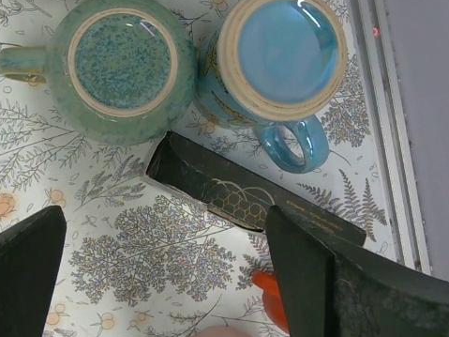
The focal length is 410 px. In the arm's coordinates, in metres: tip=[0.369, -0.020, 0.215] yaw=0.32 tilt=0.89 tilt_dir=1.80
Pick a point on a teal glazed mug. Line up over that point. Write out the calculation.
Teal glazed mug: at (275, 53)
Spot straight below the gripper: (142, 187)
Error right in the image ~ 0.076 m
Error up in the image ~ 0.086 m
Image right, in the arm's axes = (cos(yaw), sin(yaw)) = (cos(0.32), sin(0.32)) = (0.949, 0.315)
Image up, in the arm's axes = (-sin(yaw), cos(yaw)) = (-0.315, 0.949)
Move = error right * image right + error up * image up = 0.076 * (0.949, 0.315) + 0.086 * (-0.315, 0.949) = (0.045, 0.106) m
New position = tip + move = (0.369, -0.020) + (0.045, 0.106) = (0.414, 0.086) m
Distance to move = sqrt(0.045**2 + 0.106**2) = 0.115 m
Lined up before the move (within 0.02 m)? 0.115 >= 0.02, so no
